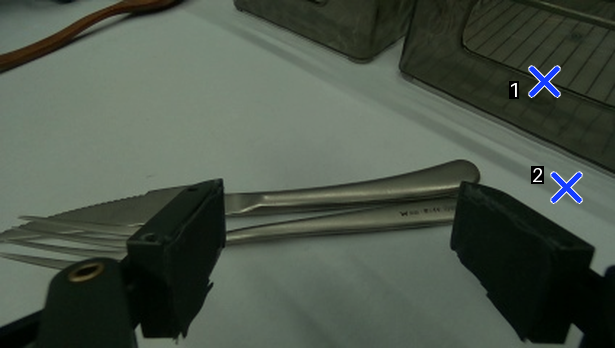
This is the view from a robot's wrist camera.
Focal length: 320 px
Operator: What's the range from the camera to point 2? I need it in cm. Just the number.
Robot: 15.2
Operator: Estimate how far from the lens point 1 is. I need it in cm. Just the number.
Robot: 15.1
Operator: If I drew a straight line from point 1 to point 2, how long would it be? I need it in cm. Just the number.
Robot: 5.3
